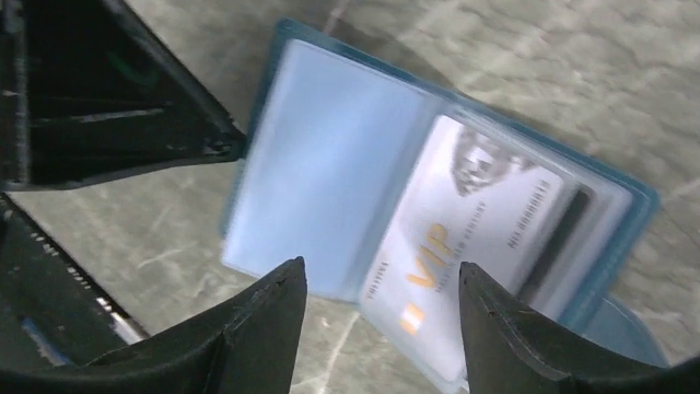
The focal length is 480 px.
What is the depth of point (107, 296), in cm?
28.6
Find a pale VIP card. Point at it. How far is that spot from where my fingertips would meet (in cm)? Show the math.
Where the fingertips would meet: pixel (379, 271), depth: about 14.9 cm
Pale VIP card: pixel (480, 196), depth: about 16.8 cm
Forward = object depth - fingertip depth = 16.8 - 14.9 = 1.9 cm
Right of the fingertips: about 3.5 cm
Down from the fingertips: about -2.4 cm
Distance = sqrt(forward^2 + right^2 + down^2) = sqrt(1.9^2 + 3.5^2 + (-2.4)^2) = 4.6 cm
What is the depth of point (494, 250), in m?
0.166
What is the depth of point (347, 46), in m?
0.184
